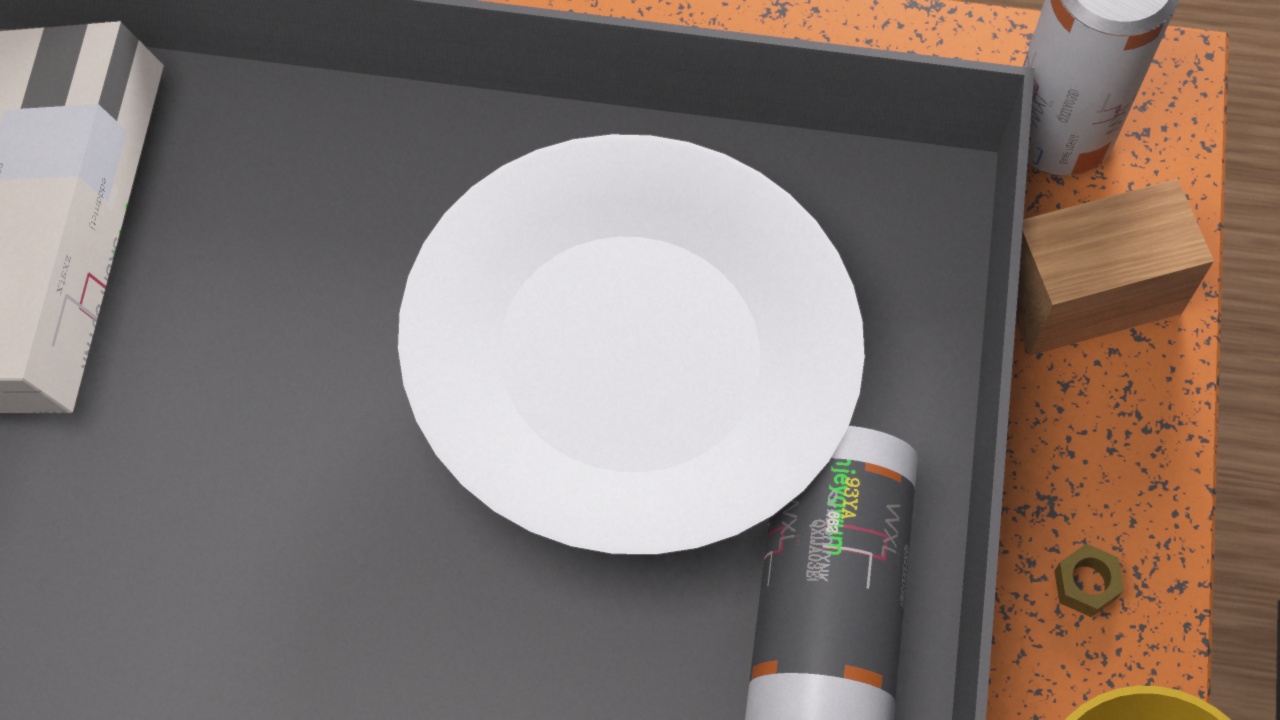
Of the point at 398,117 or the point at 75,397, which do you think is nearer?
the point at 75,397

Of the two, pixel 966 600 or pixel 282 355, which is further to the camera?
pixel 282 355

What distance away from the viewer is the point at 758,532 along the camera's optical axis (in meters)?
0.914

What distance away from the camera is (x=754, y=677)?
2.781ft

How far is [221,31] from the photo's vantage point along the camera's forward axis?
98.4cm

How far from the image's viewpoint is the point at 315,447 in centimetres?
92.8

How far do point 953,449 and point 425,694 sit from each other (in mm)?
258

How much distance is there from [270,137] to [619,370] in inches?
8.80

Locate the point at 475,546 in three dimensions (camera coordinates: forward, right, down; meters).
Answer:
(0.910, -0.072, 0.082)

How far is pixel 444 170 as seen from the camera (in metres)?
0.982

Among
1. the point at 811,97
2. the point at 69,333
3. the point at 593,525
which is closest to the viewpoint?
the point at 593,525

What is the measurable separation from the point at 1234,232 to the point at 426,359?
1.300 meters

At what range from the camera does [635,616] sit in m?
0.899

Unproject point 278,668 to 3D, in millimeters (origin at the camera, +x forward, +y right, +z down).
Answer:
(889, -155, 132)

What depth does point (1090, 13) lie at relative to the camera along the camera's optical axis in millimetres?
866

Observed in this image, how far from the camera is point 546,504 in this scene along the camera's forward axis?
850 millimetres

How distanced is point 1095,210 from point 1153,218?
0.026 metres
